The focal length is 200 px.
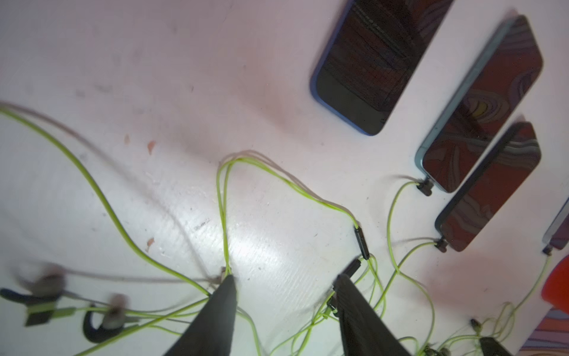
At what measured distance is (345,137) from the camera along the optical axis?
16.0cm

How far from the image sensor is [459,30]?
16.5 centimetres

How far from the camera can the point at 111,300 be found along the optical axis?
13.9 centimetres

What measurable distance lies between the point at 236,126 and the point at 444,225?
0.807 ft

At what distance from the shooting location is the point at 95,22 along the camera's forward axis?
99 mm

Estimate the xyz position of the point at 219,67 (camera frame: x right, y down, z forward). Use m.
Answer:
(-0.040, -0.061, 0.120)

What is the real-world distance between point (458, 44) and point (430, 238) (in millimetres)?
187

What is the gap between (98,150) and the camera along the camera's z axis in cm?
11.3

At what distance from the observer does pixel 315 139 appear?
0.501 ft

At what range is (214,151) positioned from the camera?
0.435ft

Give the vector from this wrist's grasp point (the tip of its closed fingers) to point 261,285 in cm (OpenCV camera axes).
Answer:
(-2.2, 4.1, 8.0)

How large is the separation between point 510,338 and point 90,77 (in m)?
0.741

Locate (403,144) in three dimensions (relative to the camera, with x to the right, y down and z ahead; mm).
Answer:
(107, -26, 181)

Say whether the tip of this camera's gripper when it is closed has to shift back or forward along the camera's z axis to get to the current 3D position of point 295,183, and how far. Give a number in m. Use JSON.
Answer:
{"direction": "forward", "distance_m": 0.063}

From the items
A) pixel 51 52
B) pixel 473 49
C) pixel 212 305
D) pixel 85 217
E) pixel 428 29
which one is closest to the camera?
pixel 212 305

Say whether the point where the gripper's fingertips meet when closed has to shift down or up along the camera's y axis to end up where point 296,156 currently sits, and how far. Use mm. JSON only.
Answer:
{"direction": "up", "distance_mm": 64}

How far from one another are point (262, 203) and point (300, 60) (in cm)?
9.9

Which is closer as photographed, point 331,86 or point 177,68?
point 177,68

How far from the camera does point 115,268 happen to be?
13.4cm

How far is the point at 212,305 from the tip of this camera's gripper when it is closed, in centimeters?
3.5

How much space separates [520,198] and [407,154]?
0.233 meters

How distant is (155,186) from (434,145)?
231 millimetres

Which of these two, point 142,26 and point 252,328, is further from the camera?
point 252,328

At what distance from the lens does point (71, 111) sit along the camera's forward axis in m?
0.105

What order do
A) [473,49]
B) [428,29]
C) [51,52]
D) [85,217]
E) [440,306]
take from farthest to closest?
[440,306]
[473,49]
[428,29]
[85,217]
[51,52]

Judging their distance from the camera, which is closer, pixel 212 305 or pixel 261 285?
pixel 212 305

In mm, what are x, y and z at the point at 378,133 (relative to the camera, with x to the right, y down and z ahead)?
(76, -32, 162)
